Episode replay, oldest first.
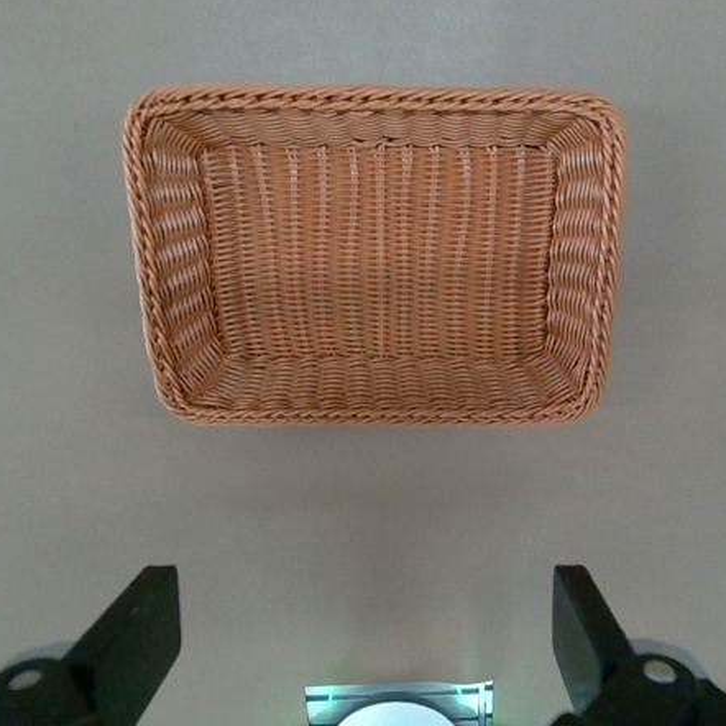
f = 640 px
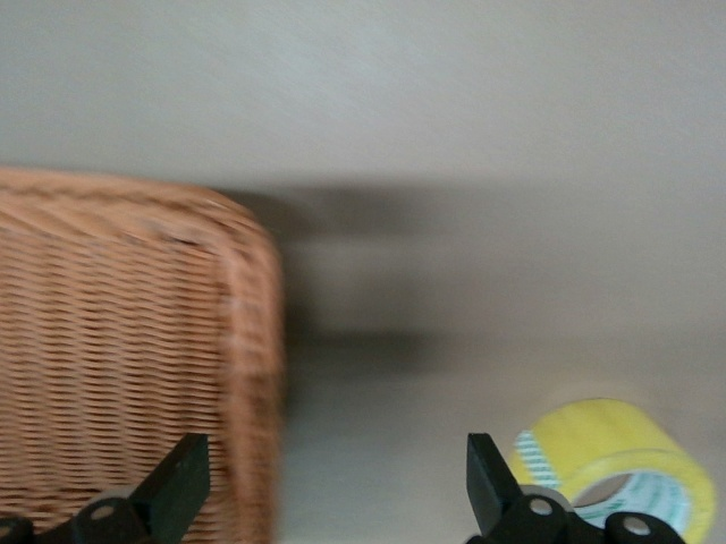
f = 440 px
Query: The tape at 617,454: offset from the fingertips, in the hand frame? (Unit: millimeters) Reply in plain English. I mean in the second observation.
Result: Head 150 mm to the right, 44 mm down and 75 mm forward.
